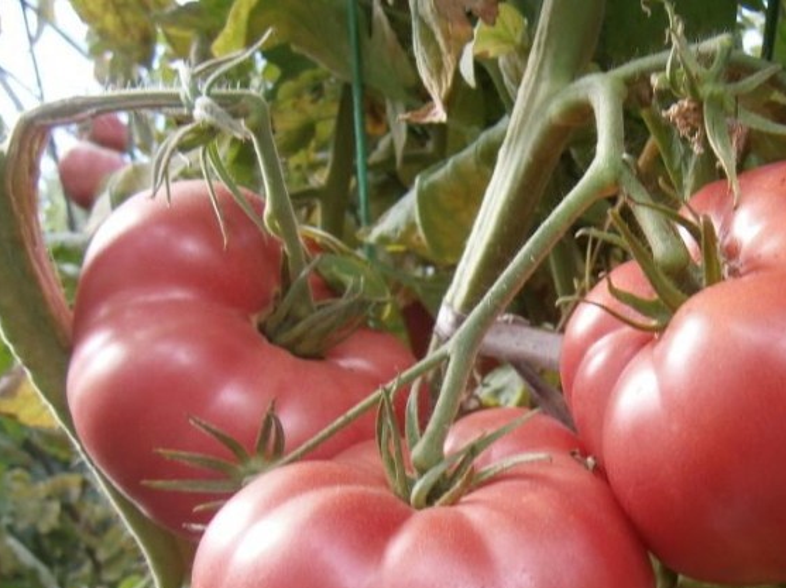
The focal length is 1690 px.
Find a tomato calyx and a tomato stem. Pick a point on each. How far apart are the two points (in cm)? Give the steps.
Tomato calyx: at (443, 470), depth ~ 39.1 cm
Tomato stem: at (525, 255), depth ~ 39.3 cm
Difference in the image plane ~ 5.3 cm
Depth difference = 39.3 - 39.1 = 0.2 cm
Distance = sqrt(difference in the image plane**2 + depth difference**2) = sqrt(5.3**2 + 0.2**2) = 5.3 cm
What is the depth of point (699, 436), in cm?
36.5
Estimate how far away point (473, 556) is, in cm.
36.7
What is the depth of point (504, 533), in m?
0.372
